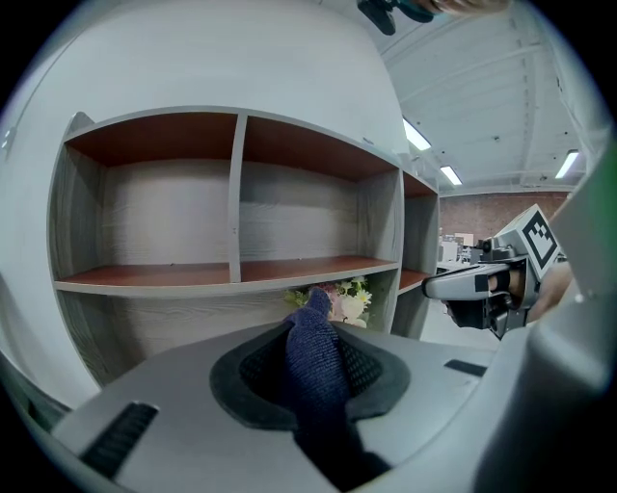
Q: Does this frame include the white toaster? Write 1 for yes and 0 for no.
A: 0
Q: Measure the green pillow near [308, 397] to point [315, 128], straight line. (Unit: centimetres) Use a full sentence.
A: This photo doesn't show any green pillow.
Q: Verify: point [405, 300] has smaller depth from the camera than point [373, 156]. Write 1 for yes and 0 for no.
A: 0
